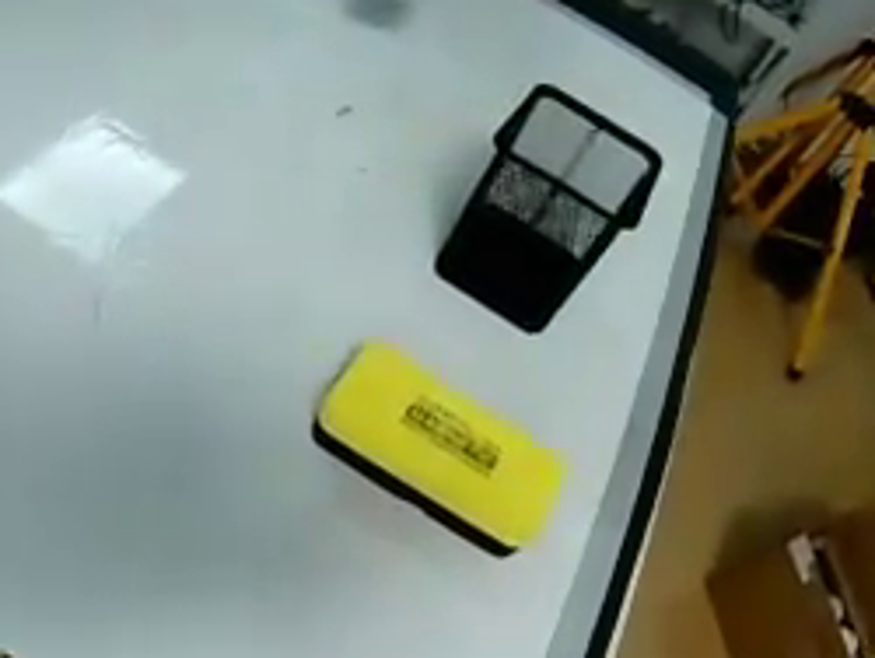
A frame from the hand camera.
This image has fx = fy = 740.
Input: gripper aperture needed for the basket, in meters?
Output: around 0.067 m
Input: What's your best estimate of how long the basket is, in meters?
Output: around 0.120 m
